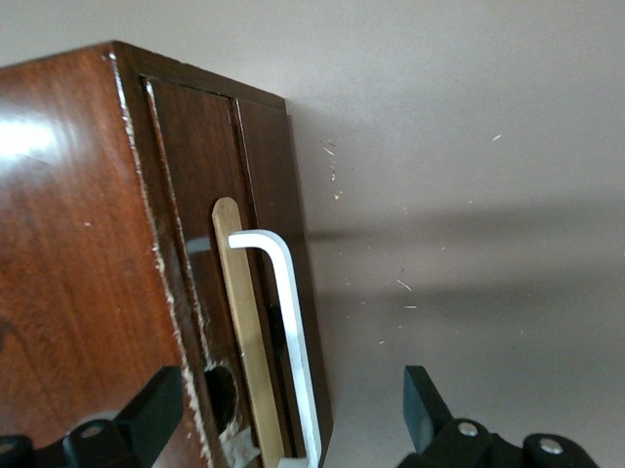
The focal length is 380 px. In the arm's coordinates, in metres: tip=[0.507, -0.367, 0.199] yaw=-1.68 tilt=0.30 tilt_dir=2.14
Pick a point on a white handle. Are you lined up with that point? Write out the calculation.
White handle: pixel (287, 312)
Where the gripper would land: (356, 245)
Error right in the picture ≈ -0.016 m
Error up in the picture ≈ 0.008 m (measured in the arm's xy plane; from this camera angle, the point appears below the landing spot)
Picture right, in the arm's axes = (cos(yaw), sin(yaw)) = (cos(-1.68), sin(-1.68)) = (-0.109, -0.994)
Picture up, in the arm's axes = (-sin(yaw), cos(yaw)) = (0.994, -0.109)
Move = error right · picture right + error up · picture up = -0.016 · (-0.109, -0.994) + 0.008 · (0.994, -0.109) = (0.010, 0.015) m
Goal = tip + move = (0.507, -0.367) + (0.010, 0.015) = (0.517, -0.352) m
Distance to move = √(0.010² + 0.015²) = 0.018 m
Lined up (within 0.02 m)? 0.018 < 0.02, so yes
